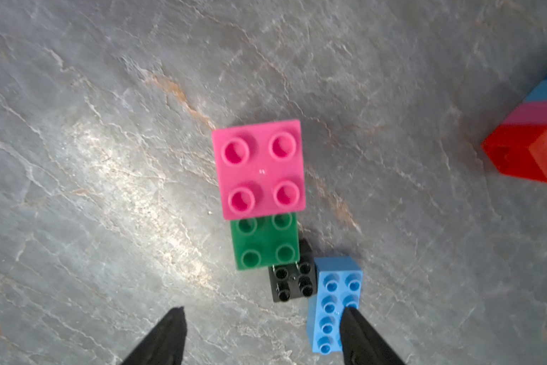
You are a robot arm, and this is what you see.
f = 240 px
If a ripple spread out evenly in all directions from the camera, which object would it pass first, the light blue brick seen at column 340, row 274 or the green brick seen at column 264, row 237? the green brick
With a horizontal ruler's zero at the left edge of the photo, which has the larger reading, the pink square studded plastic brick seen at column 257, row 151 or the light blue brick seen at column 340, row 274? the light blue brick
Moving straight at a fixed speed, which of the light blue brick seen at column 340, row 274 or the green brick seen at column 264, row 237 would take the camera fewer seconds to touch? the green brick
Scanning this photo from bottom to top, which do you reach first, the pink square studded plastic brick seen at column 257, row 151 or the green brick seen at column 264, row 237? the green brick
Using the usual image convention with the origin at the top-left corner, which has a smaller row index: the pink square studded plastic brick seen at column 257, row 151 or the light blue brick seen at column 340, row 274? the pink square studded plastic brick
